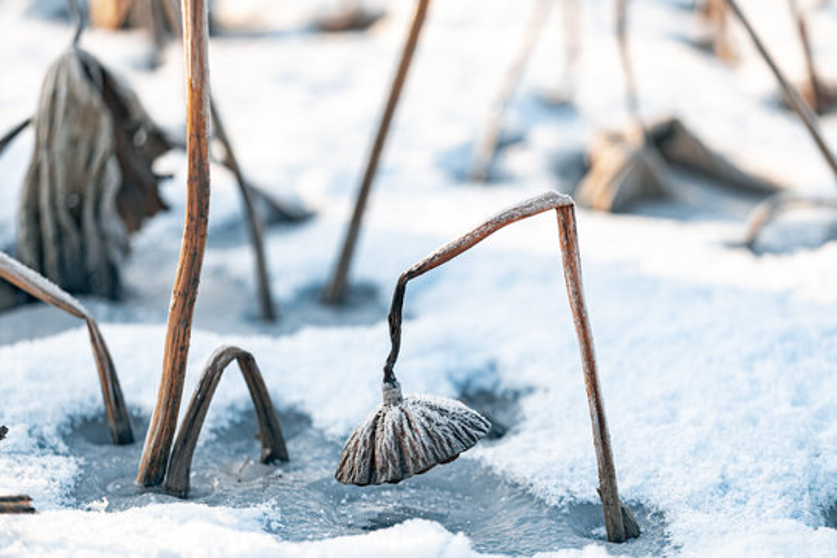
Input: the dried drooping leaf at (86, 177) vs the curved dried stem at (583, 332), which is further away
1. the curved dried stem
2. the dried drooping leaf
Output: 2
Input: For this image, determine the depth of the spot at pixel (653, 453).
1. 103.2 cm
2. 368.7 cm
3. 241.1 cm
4. 157.7 cm
Output: 1
Input: the spot at pixel (287, 310) further than 200 cm from cam
1. No
2. Yes
Output: 1
